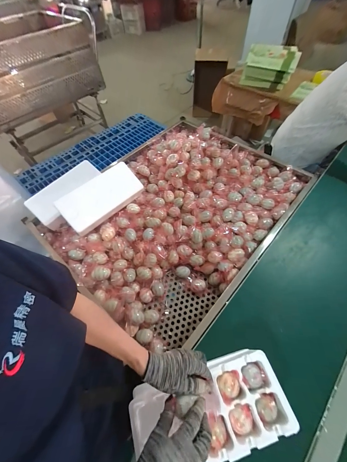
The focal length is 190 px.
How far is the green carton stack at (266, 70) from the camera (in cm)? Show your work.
Endpoints: (243, 67), (296, 67)
Actual size ~ 30.6 cm
Size in pixels = 296 - 243 = 53 px
Depth = focal length * actual size / size in pixels = 190 * 30.6 / 53 = 109.7 cm
